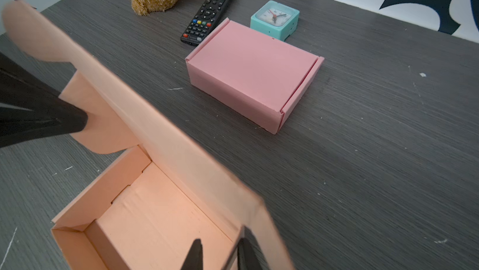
Would a 8 inches slot accommodate the pink box at <256, 72> widthwise?
A) No
B) Yes
Answer:
B
Quick one: depth of the little clock?
A) 7.8 inches
B) 12.6 inches
Answer:
B
Tell me how far into the scene the pink box at <256, 72> sits, measured from the camera.
A) 9.9 inches
B) 7.0 inches
Answer:
A
